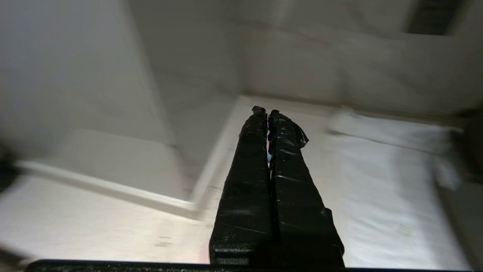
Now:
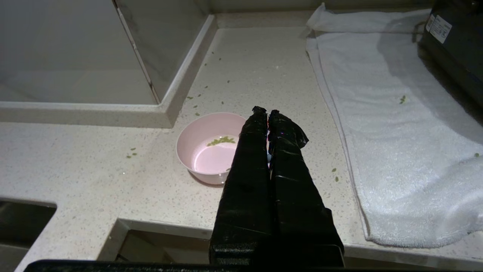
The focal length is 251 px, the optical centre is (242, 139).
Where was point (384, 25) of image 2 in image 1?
[401, 138]
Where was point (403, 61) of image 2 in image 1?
[412, 183]
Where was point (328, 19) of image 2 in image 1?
[347, 122]
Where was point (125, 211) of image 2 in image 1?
out of view
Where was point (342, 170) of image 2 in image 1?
out of view
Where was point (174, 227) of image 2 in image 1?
out of view
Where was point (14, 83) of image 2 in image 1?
[80, 164]
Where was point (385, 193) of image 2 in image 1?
out of view
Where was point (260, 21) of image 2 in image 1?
[289, 106]
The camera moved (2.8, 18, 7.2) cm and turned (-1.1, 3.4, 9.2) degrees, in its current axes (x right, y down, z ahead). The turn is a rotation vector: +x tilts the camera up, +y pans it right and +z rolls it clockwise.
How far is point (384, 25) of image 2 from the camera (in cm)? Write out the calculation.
In image 1: (401, 138)
Lens distortion: small
With the camera's turn undone = (401, 138) rotated by (1.1, -3.4, -9.2) degrees = (379, 110)
Shift in y = 110 - 25 = 85 px
Pixels from centre = 110 - 139 = -29 px
Depth = (focal length × move down - pixels from centre × move ahead) / shift = (251 × 18 - (-29) × 7.2) / 85 = (4518 - (-208.8)) / 85 = 4726.8 / 85 = 55.6 cm
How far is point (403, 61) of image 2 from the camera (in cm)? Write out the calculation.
In image 1: (412, 183)
Lens distortion: small
With the camera's turn undone = (412, 183) rotated by (1.1, -3.4, -9.2) degrees = (395, 151)
Shift in y = 151 - 61 = 90 px
Pixels from centre = 151 - 139 = 12 px
Depth = (focal length × move down - pixels from centre × move ahead) / shift = (251 × 18 - 12 × 7.2) / 90 = (4518 - 86.4) / 90 = 4431.6 / 90 = 49.2 cm
